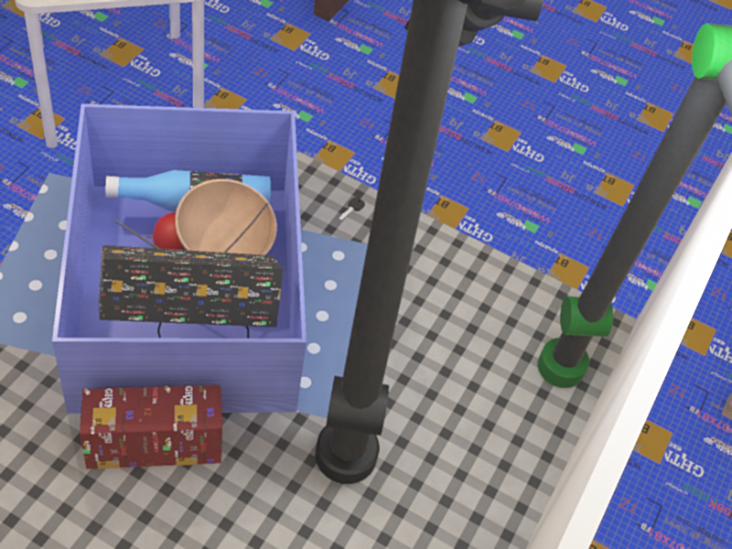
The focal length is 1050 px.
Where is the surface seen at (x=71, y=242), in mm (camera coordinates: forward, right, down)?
(1363, -381, -42)

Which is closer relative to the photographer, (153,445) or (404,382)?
(153,445)

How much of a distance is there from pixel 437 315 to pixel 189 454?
427mm

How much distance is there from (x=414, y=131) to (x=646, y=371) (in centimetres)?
30.9

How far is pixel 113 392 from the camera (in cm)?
129.6

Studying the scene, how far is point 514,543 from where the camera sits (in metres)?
1.341

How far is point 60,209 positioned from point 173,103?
1333 mm

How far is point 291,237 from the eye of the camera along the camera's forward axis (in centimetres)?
148.7

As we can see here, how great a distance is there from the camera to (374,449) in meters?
1.358

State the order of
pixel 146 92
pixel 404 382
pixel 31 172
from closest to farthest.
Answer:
1. pixel 404 382
2. pixel 31 172
3. pixel 146 92

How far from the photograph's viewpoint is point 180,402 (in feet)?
4.265

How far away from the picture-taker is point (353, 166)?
9.182 feet

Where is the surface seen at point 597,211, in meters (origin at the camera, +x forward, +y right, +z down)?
(2.808, 0.618, -0.167)

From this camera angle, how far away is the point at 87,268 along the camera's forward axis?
151.5 centimetres

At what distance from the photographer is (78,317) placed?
1.438 meters

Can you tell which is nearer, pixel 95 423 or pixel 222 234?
pixel 95 423

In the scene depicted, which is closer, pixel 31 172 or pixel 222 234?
pixel 222 234

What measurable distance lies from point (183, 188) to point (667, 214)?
171.5 centimetres

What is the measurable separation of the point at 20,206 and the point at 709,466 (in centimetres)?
174.0

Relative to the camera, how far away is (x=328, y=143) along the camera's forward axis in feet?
9.319

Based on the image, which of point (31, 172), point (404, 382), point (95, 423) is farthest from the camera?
point (31, 172)

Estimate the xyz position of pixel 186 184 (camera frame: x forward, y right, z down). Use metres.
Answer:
(1.495, -0.255, -0.128)

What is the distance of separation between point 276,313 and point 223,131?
34.6 cm
